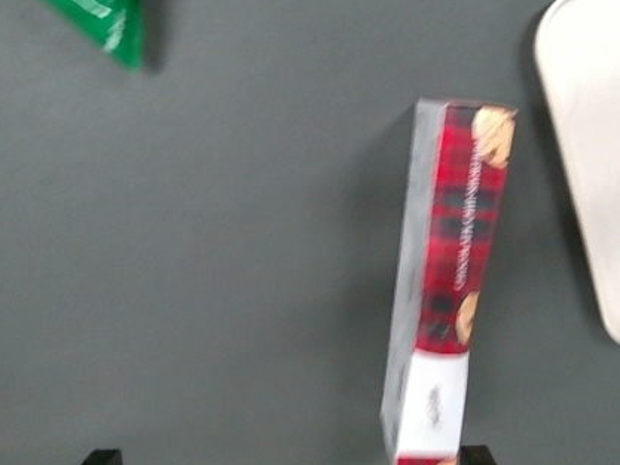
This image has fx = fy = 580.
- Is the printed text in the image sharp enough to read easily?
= No, the image is soft and blurry, so the printed text is hard to read.
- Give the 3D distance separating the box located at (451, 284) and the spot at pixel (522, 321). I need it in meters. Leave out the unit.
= 0.141
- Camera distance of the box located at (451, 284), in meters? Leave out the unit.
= 0.323
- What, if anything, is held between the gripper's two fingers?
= It doesn't seem to be gripping anything, as its black tips are spread wide apart, though the right one is right by the end of the plaid box.
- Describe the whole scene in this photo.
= A long, narrow box with a red and black plaid pattern, cookie pictures and a white section lies on a plain dark grey surface. Part of a pale, round-cornered object shows at the right edge, and the corner of a shiny green package pokes in at the top left. Small black gripper tips are visible along the bottom edge.
